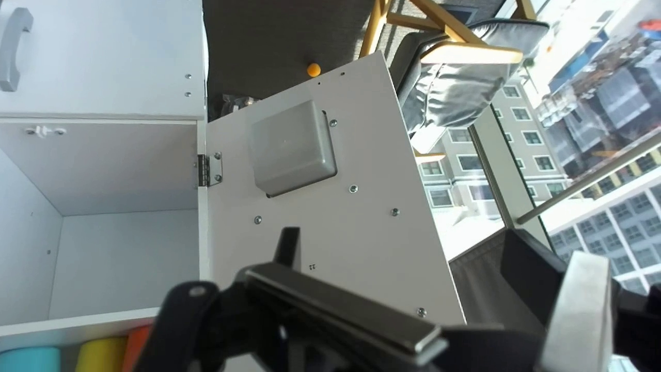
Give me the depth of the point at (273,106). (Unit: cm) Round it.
The depth is 48cm.
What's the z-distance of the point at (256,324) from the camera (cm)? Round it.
It's roughly 11cm from the lens.
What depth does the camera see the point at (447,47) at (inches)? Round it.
57in.
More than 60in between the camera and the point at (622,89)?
Yes.
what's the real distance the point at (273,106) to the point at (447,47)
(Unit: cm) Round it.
About 117cm apart.
